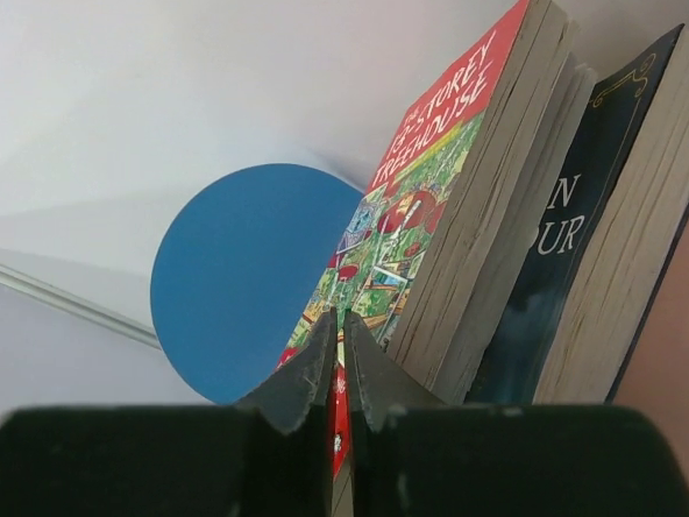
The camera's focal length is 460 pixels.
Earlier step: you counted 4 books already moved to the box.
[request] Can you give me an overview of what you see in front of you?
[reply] Several books stand leaning side by side, with their page edges showing and a brightly illustrated cover facing left. A plain blue round shape is behind them against a pale background. Your dark gripper fingers reach in from the bottom of the view.
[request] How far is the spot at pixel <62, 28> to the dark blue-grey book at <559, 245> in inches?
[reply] About 14.9 inches.
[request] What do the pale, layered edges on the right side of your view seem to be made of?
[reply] Paper
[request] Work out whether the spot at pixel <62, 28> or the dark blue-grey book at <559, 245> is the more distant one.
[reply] The spot at pixel <62, 28>.
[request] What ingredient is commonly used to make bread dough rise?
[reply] Yeast
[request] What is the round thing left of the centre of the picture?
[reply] A flat, plain blue disc
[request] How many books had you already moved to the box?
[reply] 4 books
